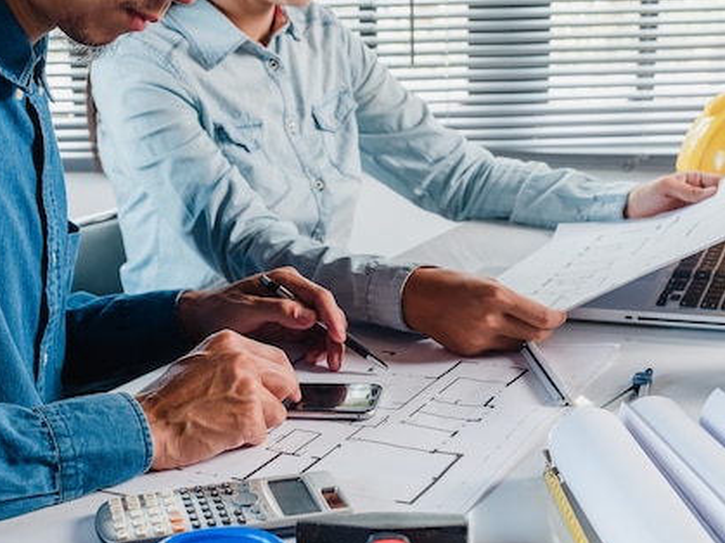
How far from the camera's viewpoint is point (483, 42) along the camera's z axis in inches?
104

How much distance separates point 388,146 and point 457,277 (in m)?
0.80

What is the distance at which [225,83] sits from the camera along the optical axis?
5.63ft

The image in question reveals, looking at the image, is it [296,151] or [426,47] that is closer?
[296,151]

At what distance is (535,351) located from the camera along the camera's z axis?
1.18 m

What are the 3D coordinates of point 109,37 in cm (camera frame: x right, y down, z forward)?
(-23, -21, 109)

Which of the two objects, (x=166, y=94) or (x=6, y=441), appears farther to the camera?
(x=166, y=94)

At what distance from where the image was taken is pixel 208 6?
68.3 inches

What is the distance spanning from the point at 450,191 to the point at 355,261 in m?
0.64

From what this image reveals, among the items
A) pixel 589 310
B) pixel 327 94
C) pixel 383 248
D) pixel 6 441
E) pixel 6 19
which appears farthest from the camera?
pixel 383 248

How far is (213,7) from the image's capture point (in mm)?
1740

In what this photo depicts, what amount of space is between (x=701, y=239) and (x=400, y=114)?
777mm

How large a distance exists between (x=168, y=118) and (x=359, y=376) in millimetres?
558

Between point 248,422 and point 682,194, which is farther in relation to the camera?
point 682,194

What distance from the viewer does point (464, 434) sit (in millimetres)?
974

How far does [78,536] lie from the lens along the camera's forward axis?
81cm

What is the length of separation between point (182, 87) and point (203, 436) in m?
0.81

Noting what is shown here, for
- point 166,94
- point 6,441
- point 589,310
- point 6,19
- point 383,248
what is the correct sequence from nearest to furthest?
point 6,441
point 6,19
point 589,310
point 166,94
point 383,248

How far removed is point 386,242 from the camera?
2588 millimetres

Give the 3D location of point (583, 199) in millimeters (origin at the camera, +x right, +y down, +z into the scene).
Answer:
(326, -106, 1767)

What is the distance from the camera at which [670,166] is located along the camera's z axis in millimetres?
2625

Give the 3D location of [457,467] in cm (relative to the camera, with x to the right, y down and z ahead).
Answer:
(7, 15, 90)

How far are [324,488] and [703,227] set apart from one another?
73cm
